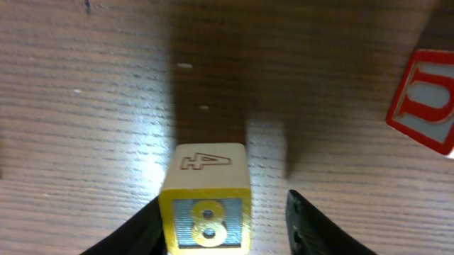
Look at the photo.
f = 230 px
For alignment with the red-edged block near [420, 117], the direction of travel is right.
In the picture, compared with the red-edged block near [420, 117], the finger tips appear lower.
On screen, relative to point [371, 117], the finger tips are lower.
